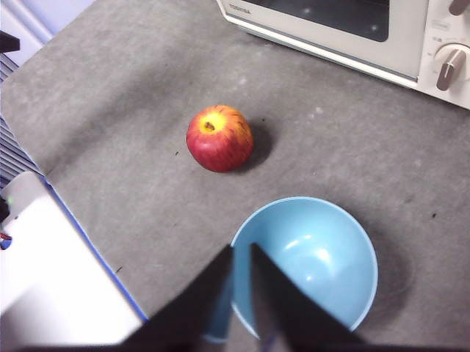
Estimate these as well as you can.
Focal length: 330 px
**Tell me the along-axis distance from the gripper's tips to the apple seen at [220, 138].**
Looks like 23.7 centimetres.

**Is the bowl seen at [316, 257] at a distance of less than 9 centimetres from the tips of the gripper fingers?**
no

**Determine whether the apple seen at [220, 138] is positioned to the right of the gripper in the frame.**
no

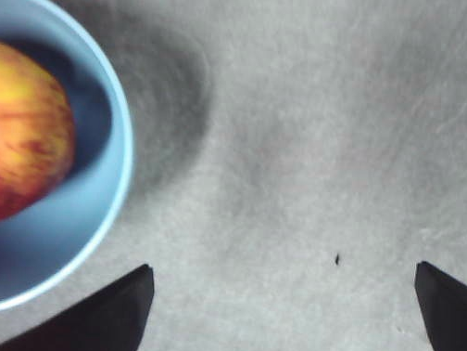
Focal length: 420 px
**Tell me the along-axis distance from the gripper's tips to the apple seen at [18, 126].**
Looks like 3.4 centimetres.

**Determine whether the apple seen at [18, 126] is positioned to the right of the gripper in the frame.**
no

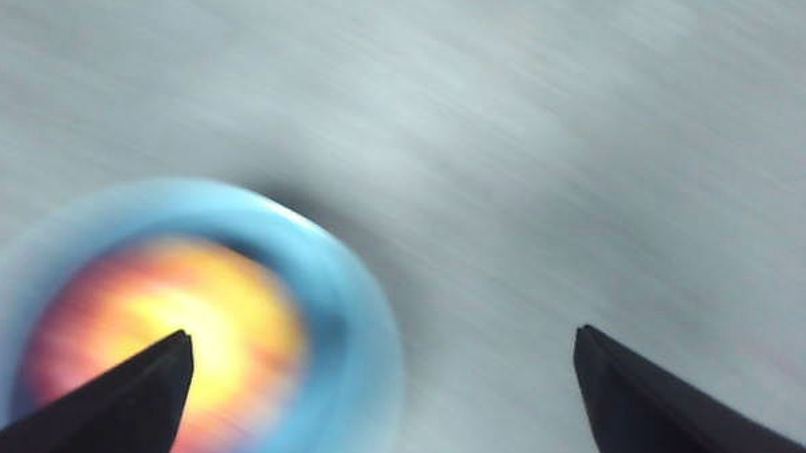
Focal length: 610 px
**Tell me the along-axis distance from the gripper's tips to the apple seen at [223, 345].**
Looks like 5.3 centimetres.

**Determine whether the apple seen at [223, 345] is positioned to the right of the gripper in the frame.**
no

